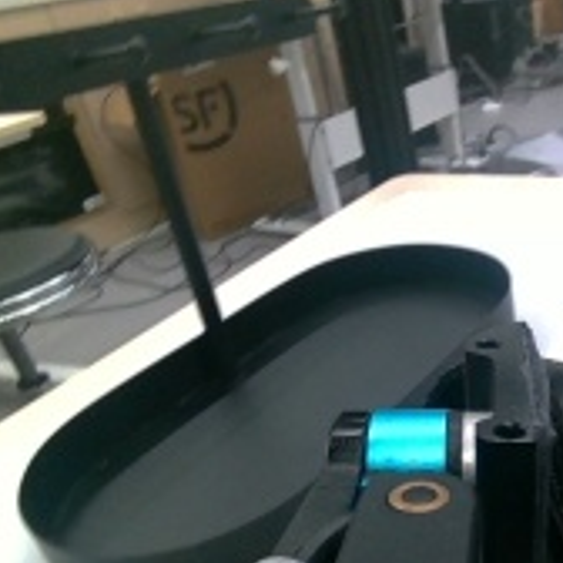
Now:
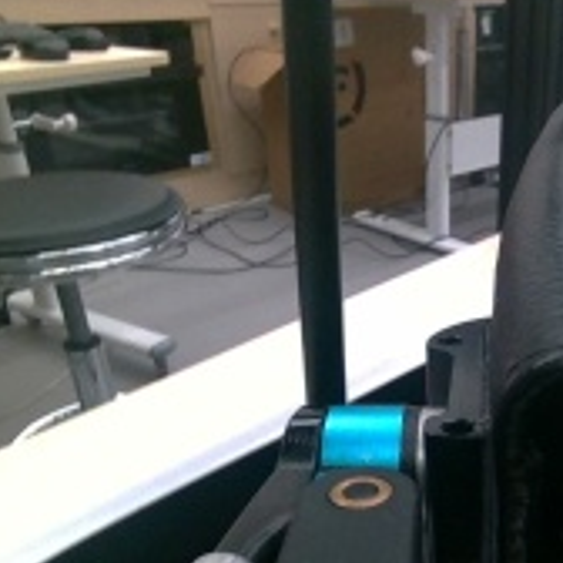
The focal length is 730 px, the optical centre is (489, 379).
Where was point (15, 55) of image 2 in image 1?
out of view
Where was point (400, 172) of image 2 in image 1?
[287, 175]
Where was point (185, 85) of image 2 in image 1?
[61, 135]
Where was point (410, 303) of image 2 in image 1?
[269, 269]
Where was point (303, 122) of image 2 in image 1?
[150, 173]
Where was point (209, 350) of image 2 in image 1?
hidden
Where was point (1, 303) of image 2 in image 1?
out of view
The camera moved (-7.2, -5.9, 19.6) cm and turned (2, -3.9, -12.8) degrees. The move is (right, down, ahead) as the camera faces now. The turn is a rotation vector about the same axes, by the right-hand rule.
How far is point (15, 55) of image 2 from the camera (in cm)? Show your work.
Same point in image 1: out of view, so can't triangulate
Estimated depth ≈ 123.8 cm
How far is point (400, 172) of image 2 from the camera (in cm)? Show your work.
Same point in image 1: (287, 175)
Lens distortion: small
With the camera's turn undone = (287, 175) rotated by (-2, 3.9, 12.8) degrees = (387, 172)
Parallax in x = 387 - 400 = -13 px
Pixels from centre = 387 - 489 = -102 px
Depth = (focal length × move right - pixels from centre × move ahead) / parallax = (730 × (-7.2) - (-102) × 19.6) / (-13) = (-5256 - (-1999.2)) / (-13) = -3256.8 / (-13) = 250.5 cm
